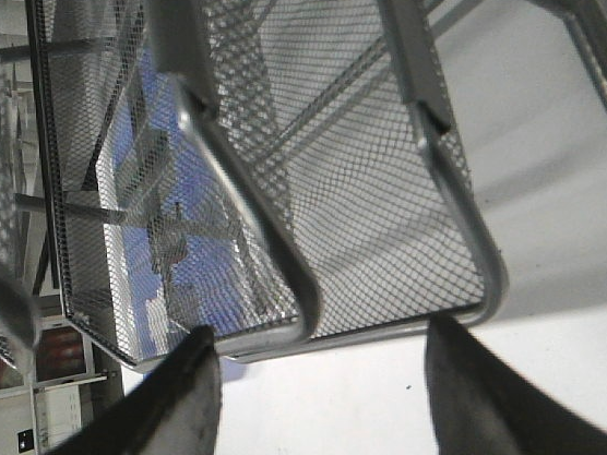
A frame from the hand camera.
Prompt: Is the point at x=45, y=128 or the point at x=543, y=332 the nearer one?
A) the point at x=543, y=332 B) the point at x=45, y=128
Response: A

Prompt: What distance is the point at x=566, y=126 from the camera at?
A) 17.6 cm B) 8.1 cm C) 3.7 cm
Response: A

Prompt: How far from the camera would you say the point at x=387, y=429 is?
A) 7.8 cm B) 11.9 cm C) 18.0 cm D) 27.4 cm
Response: D

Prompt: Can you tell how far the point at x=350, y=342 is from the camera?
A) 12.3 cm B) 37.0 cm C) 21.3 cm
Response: C

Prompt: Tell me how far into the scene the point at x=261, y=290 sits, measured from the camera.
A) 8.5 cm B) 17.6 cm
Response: B

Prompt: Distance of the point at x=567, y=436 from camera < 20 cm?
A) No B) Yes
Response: B

